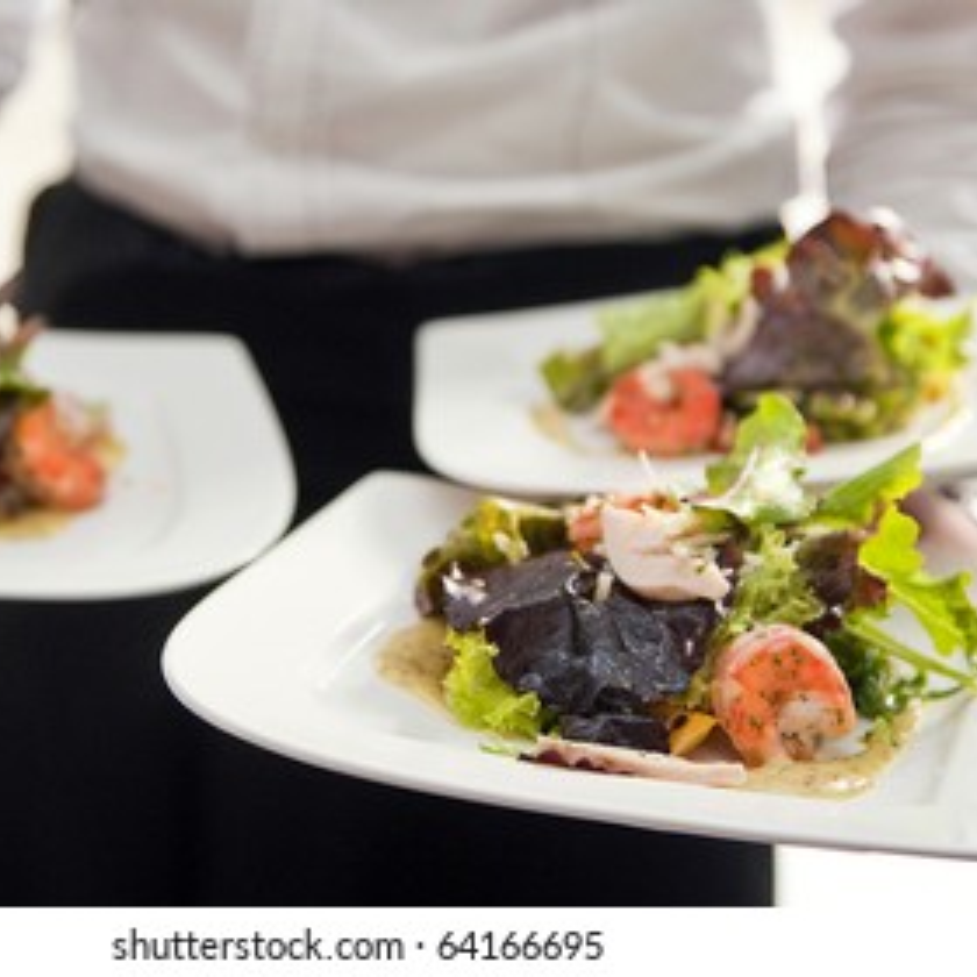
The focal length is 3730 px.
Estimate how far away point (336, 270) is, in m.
1.406
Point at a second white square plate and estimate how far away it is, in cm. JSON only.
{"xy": [106, 549], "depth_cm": 132.4}
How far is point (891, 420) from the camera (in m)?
1.416
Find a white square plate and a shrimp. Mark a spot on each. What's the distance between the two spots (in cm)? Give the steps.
White square plate: at (396, 737), depth: about 109.6 cm
Shrimp: at (779, 696), depth: about 114.9 cm
Gap in the image plane: about 11.9 cm
Depth gap = 114.9 - 109.6 = 5.3 cm
Distance = sqrt(gap in the image plane^2 + depth gap^2) = sqrt(11.9^2 + 5.3^2) = 13.0 cm
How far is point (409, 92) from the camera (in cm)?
140.2
